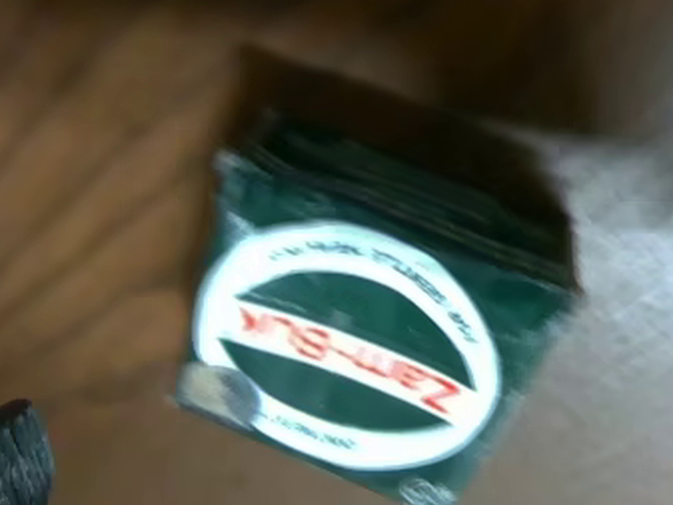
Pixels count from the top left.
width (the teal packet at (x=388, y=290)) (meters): 0.060
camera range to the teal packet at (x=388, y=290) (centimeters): 11.1
